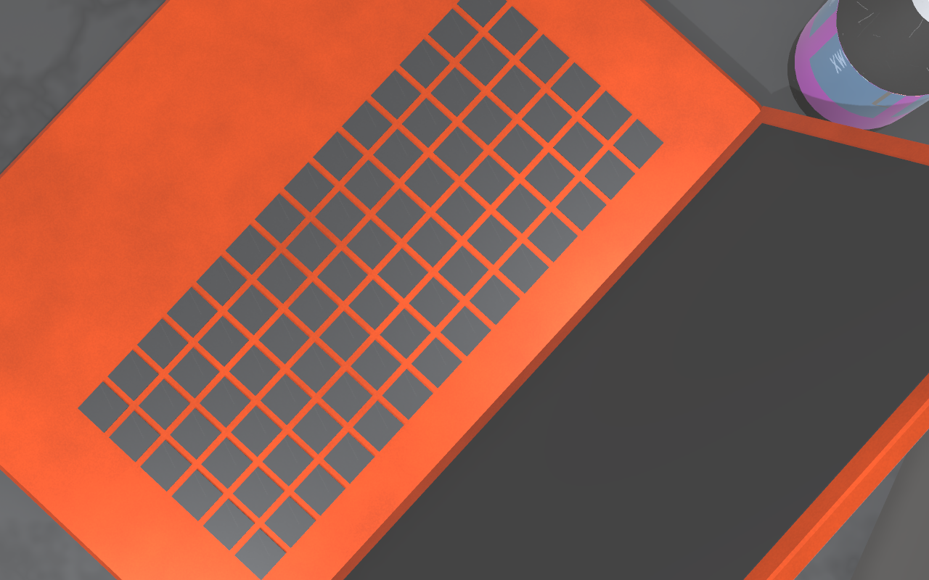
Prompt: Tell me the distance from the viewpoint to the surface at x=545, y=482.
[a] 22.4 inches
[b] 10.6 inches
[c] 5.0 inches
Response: [a] 22.4 inches

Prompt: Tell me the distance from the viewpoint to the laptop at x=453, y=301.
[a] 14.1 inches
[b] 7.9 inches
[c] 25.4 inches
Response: [c] 25.4 inches

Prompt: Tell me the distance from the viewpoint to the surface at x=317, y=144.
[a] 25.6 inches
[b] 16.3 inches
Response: [a] 25.6 inches

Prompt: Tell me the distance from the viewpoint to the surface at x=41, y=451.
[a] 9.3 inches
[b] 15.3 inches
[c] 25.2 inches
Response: [c] 25.2 inches

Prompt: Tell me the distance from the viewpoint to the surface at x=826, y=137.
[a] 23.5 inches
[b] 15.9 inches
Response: [a] 23.5 inches

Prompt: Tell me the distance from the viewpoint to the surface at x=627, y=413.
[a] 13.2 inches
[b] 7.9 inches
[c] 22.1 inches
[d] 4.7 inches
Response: [c] 22.1 inches

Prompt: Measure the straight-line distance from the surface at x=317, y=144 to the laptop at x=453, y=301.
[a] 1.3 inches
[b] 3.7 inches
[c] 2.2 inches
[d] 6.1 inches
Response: [b] 3.7 inches

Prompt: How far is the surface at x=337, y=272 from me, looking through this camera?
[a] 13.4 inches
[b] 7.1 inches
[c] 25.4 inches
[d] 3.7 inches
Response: [c] 25.4 inches

